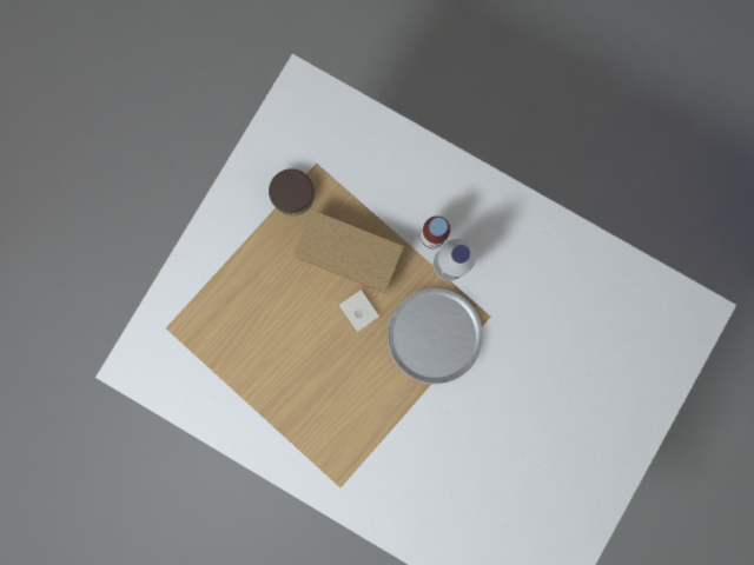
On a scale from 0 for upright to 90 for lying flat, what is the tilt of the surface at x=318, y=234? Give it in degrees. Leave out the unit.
90
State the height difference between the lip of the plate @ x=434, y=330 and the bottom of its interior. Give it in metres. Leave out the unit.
0.01
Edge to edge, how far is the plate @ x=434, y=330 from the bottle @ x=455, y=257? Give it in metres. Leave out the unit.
0.02
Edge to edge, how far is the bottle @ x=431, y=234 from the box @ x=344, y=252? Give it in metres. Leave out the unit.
0.04
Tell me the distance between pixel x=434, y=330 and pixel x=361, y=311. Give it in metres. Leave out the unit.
0.14
